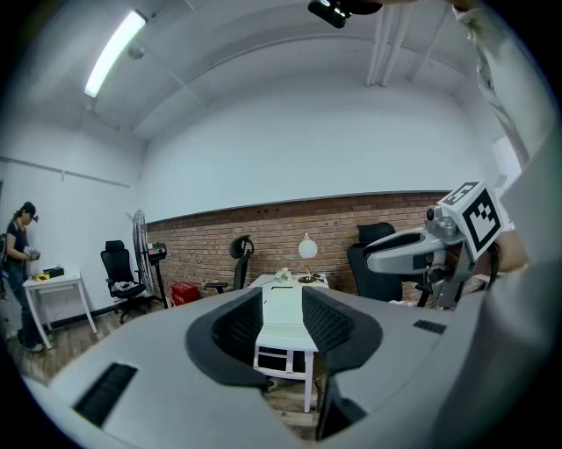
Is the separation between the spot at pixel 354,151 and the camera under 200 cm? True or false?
true
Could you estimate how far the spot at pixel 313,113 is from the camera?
105 cm
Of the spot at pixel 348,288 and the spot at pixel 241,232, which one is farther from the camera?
the spot at pixel 241,232
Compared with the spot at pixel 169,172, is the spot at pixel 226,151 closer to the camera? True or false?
true
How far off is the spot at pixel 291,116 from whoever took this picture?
111 cm
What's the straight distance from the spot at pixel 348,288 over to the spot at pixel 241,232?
118 cm
